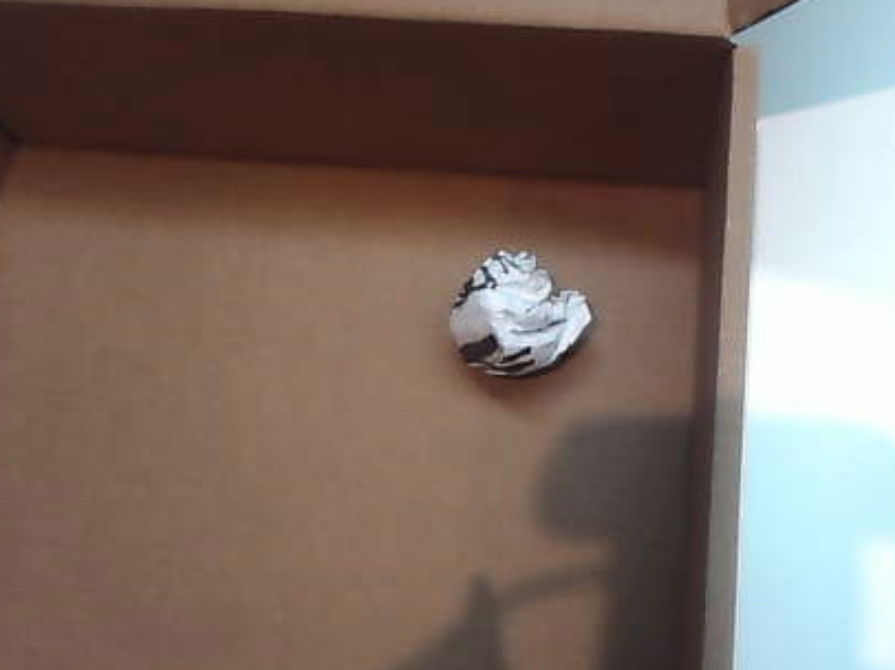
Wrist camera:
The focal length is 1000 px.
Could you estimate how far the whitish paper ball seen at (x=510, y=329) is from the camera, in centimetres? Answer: approx. 22.9 cm
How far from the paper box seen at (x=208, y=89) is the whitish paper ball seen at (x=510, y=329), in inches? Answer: approx. 3.8 in
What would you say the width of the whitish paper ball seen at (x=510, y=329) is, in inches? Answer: approx. 1.1 in
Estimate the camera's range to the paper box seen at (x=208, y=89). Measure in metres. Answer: approx. 0.248 m
